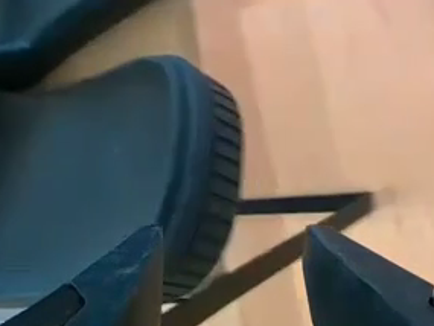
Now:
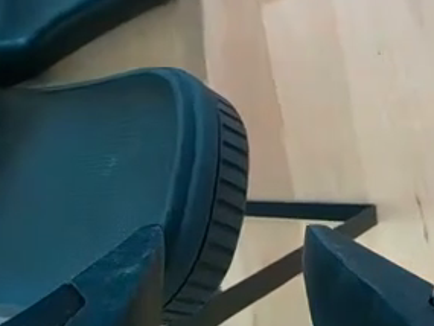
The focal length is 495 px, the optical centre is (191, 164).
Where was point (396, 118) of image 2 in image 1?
[368, 113]
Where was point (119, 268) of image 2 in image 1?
on the gripper
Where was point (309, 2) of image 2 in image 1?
[284, 7]
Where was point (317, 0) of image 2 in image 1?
[291, 5]
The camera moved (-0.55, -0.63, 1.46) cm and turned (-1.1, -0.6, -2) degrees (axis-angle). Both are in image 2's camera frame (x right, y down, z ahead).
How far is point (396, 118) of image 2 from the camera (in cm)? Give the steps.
In image 1: (368, 113)
Lens distortion: small
Corrected for the turn = (368, 113) rotated by (1.1, 0.6, 2) degrees = (376, 110)
Disparity in x = 376 - 396 = -20 px
Pixels from centre = 376 - 191 = 185 px
Depth = (focal length * move right - pixels from centre * move ahead) / disparity = (495 * (-0.55) - 185 * 1.46) / (-20) = (-272.25 - 270.1) / (-20) = -542.35 / (-20) = 27.1 cm
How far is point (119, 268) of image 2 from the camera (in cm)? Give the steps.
In image 1: it moves with the camera, so can't triangulate
Estimated depth ≈ 8.0 cm
